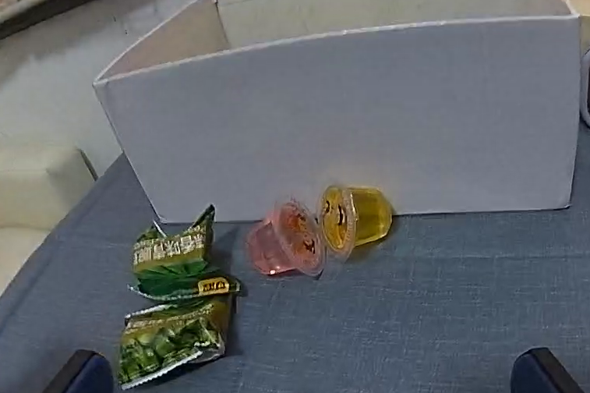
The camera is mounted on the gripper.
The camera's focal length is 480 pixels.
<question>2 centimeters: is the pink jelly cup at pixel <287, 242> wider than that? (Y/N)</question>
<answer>Y</answer>
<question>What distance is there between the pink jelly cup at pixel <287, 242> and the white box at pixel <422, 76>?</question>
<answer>It comes to 11.1 centimeters.</answer>
